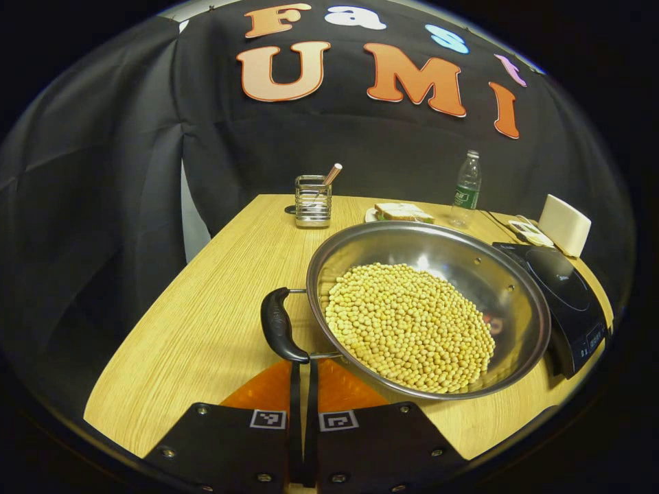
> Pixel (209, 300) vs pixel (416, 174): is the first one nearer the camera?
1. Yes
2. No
1. Yes
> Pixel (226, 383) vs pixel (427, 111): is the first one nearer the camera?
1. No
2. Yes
2. Yes
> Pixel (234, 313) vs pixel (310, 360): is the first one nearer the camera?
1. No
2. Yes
1. No
